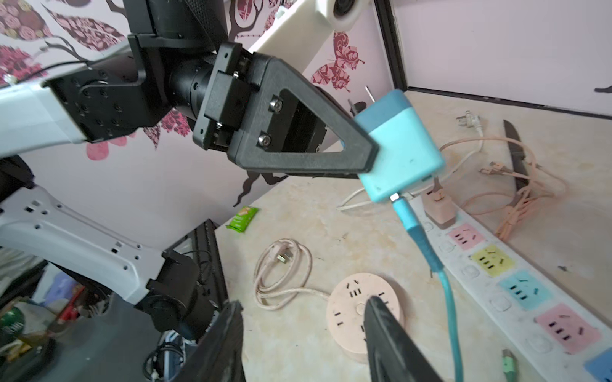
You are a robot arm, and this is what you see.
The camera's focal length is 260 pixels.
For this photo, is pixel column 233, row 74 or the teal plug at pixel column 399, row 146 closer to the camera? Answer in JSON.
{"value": "teal plug at pixel column 399, row 146"}
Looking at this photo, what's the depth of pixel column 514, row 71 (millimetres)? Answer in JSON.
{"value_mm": 544}
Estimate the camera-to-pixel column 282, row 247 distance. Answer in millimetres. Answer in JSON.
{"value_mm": 519}
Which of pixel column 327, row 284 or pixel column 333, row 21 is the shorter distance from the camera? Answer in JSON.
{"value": "pixel column 333, row 21"}
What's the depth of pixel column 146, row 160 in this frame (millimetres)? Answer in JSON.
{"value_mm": 623}
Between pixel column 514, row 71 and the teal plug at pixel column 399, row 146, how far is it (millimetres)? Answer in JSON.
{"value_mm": 628}
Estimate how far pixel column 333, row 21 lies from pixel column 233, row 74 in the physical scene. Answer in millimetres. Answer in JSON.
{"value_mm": 76}
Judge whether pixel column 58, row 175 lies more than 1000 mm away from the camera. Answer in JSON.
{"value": false}
